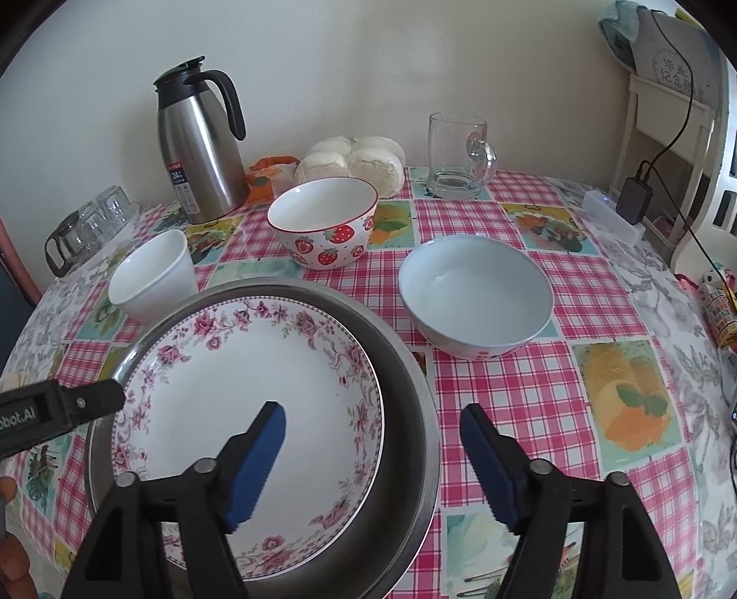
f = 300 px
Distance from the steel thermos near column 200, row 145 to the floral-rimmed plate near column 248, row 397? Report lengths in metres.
about 0.394 metres
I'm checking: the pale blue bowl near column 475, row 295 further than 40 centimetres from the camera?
nope
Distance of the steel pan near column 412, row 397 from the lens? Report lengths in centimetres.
about 14.5 centimetres
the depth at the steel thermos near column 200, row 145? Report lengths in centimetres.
about 36.0 centimetres
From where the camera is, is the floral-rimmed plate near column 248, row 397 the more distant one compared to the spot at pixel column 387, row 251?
nope
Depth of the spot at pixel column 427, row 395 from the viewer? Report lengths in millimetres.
about 144 millimetres
